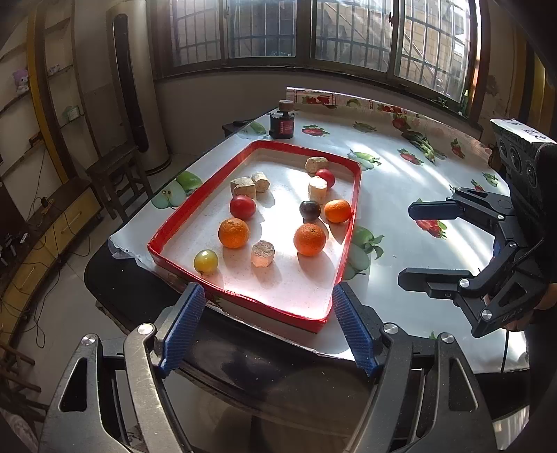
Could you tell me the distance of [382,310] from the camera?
0.637 feet

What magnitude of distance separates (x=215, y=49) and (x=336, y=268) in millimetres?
2041

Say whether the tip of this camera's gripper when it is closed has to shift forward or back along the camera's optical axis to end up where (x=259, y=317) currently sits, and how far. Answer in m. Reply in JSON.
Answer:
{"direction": "forward", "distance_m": 0.058}

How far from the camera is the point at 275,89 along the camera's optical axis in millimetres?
1327

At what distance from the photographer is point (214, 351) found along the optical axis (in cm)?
16.4

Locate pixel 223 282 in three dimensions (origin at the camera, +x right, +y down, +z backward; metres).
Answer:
(-0.047, 0.056, -0.219)

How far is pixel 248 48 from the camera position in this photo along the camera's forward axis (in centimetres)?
131.4

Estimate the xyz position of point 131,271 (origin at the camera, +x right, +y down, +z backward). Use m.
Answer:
(-0.164, 0.052, -0.217)

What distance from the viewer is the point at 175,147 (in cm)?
201.3

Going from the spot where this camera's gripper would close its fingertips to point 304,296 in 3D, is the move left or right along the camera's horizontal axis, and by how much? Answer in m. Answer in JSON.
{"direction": "right", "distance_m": 0.038}

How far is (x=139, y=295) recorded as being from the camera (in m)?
0.20

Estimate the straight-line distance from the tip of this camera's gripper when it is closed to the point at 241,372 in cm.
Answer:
9.2

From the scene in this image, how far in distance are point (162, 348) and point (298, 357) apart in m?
0.13

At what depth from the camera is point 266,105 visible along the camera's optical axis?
4.732 ft

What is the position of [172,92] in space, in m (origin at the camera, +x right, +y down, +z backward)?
(-0.878, -1.265, -1.553)

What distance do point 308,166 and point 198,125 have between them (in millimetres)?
1781

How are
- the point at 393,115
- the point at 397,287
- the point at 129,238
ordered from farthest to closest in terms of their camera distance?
the point at 393,115 → the point at 129,238 → the point at 397,287

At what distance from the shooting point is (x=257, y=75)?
1296 mm

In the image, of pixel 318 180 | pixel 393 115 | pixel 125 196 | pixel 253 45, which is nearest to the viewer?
pixel 318 180

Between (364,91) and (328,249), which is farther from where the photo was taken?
(364,91)

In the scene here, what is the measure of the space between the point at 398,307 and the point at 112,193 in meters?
1.58

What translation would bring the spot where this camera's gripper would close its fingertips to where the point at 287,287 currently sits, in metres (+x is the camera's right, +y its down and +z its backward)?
(0.021, 0.026, -0.085)

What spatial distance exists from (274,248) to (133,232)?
0.19 meters

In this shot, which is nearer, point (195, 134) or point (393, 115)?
point (393, 115)

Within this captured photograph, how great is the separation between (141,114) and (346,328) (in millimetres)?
2021

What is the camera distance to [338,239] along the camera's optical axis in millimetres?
260

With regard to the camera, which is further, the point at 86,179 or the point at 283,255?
the point at 86,179
